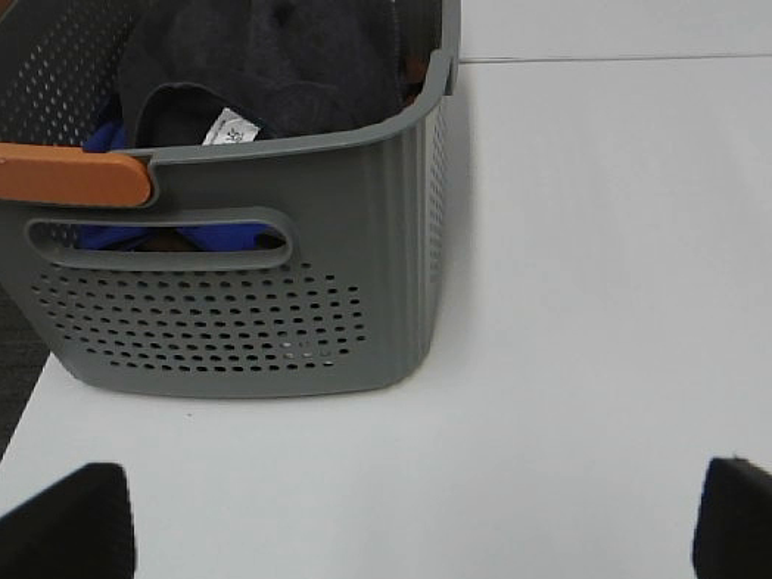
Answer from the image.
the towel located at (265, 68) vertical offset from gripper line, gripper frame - up 5.7 centimeters
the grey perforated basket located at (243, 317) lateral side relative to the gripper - left
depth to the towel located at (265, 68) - 50.3 centimeters
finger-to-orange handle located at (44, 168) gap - 24.8 centimeters
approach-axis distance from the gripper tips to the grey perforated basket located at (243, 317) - 25.3 centimeters
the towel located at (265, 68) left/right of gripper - left
